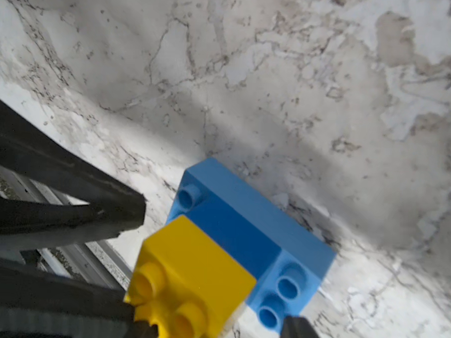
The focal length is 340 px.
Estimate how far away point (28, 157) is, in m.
0.10
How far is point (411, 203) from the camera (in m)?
0.11
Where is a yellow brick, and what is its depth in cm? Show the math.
Location: (192, 285)
Opposite edges: (135, 268), (224, 326)
Size in the image = √((224 - 135)² + (326 - 268)²) = 106 px
Real size ≈ 2.7 cm
Depth = focal length × real size / size in the image = 340 × 2.7 / 106 = 8.7 cm
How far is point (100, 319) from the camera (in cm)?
8.9
